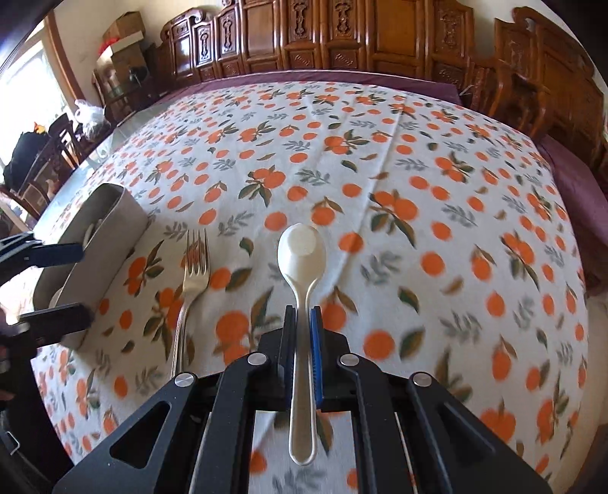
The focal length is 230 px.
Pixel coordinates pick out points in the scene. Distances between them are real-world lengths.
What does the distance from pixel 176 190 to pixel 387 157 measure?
0.264m

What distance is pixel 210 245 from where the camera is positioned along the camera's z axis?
0.673 feet

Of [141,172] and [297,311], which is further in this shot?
[141,172]

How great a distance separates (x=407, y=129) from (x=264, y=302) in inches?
11.62

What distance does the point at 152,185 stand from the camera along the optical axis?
0.288 metres

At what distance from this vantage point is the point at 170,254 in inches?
8.20

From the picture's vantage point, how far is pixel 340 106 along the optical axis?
33.0 cm

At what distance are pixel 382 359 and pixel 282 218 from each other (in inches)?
5.64

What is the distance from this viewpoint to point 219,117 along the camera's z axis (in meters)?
0.382

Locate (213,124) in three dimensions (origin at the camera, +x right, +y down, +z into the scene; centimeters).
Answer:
(-16.7, -24.6, 36.4)

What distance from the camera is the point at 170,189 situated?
27.1cm

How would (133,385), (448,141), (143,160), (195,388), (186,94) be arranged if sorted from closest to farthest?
1. (195,388)
2. (133,385)
3. (448,141)
4. (143,160)
5. (186,94)

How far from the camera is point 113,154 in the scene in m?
0.448

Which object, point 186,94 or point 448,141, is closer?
point 448,141

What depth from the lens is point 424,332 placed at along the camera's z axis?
0.139 metres

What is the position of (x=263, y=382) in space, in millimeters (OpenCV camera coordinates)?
(-14, 44, 72)

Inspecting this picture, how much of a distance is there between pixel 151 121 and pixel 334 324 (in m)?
0.760

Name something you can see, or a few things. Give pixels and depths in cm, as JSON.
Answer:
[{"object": "metal fork", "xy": [194, 274], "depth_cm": 19.0}, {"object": "table", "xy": [380, 160], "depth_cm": 23.8}, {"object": "white spoon", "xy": [301, 258], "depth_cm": 14.0}]
